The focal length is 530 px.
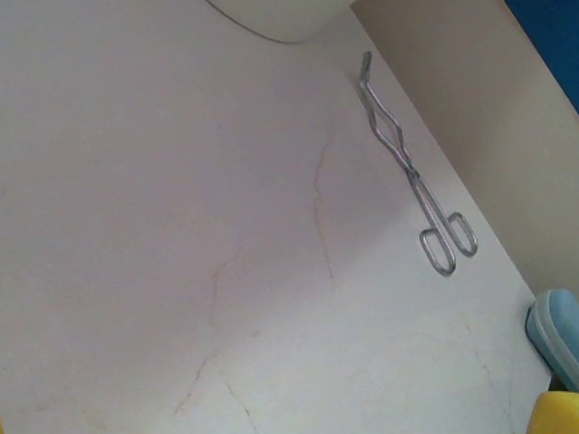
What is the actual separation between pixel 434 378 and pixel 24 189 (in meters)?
0.32

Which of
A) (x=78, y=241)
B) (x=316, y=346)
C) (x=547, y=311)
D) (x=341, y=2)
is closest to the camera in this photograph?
(x=78, y=241)

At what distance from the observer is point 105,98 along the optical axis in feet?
0.99

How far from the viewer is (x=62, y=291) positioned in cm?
23.0

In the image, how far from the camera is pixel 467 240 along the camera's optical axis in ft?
1.83

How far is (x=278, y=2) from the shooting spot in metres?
0.42

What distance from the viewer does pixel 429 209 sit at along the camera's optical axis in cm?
52.6

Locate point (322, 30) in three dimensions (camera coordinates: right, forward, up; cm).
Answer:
(3.3, 54.8, 19.2)

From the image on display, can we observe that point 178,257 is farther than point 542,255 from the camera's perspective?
No

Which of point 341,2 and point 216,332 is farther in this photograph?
point 341,2

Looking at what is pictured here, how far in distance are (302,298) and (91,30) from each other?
0.21m

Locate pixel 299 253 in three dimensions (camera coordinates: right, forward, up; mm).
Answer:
(6, 360, -25)

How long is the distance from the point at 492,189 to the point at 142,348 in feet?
1.80

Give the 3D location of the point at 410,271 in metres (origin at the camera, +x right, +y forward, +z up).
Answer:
(0.102, 0.452, -0.046)

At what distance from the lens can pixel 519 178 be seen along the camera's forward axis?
660 millimetres

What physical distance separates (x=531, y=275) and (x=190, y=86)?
1.714ft

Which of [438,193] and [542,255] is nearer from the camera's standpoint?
[438,193]

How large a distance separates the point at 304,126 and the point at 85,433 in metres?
0.30

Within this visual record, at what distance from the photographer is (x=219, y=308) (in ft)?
0.95

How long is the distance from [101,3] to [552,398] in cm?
34.1

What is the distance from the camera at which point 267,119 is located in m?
0.41

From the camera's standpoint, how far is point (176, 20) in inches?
15.04

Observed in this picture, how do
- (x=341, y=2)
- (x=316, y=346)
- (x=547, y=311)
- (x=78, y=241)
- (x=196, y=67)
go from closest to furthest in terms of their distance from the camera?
1. (x=78, y=241)
2. (x=316, y=346)
3. (x=196, y=67)
4. (x=341, y=2)
5. (x=547, y=311)
